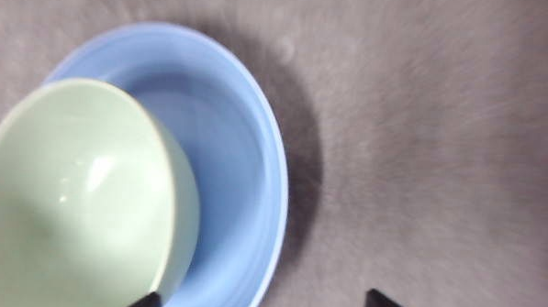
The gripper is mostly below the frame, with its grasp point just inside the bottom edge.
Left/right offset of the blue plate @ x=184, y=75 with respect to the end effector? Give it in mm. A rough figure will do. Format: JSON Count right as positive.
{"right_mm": -46}

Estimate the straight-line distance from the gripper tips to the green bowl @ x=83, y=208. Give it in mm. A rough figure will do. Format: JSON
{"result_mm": 190}

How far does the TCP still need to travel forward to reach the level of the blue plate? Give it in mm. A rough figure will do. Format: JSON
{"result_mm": 151}

